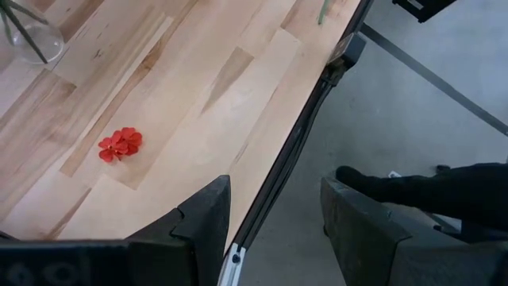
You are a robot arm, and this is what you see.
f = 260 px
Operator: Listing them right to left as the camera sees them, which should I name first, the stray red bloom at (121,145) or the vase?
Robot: The stray red bloom
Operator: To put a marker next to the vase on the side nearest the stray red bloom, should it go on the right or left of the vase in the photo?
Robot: Right
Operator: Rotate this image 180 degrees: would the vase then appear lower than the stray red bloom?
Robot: Yes
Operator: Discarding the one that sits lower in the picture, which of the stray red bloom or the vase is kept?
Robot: The vase
